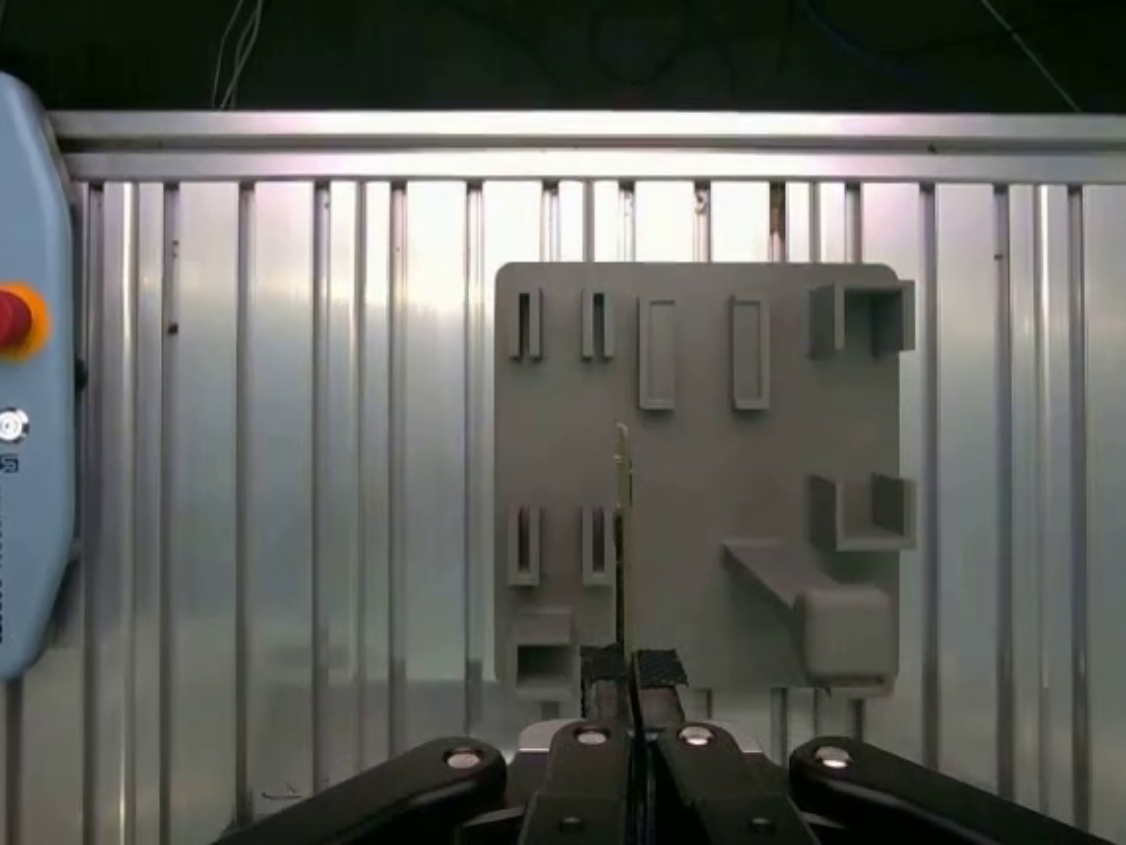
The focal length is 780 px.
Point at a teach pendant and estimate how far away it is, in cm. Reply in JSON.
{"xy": [0, 394], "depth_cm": 36.9}
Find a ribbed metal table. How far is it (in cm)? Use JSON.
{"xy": [308, 493], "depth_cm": 40.4}
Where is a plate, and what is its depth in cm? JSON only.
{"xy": [699, 471], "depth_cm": 39.8}
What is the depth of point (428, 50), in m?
1.247
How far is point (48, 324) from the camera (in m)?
0.371
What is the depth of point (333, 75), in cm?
124.4
